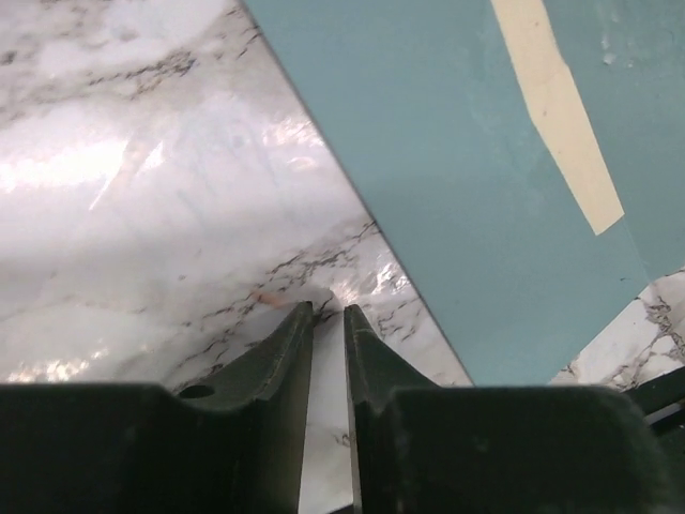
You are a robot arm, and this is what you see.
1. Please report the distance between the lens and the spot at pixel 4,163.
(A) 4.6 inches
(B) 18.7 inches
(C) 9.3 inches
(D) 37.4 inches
A
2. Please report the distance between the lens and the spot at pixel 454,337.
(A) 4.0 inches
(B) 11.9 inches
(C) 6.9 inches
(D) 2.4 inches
C
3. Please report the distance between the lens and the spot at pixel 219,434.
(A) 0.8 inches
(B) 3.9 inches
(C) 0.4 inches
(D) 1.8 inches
D
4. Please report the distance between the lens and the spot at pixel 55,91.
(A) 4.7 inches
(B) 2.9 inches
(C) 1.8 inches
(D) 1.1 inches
A
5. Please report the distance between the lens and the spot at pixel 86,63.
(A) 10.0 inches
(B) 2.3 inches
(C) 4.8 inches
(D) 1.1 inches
C
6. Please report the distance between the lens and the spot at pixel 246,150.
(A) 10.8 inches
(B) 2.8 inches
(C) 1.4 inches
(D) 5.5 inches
D
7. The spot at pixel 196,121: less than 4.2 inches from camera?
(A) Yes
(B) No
B
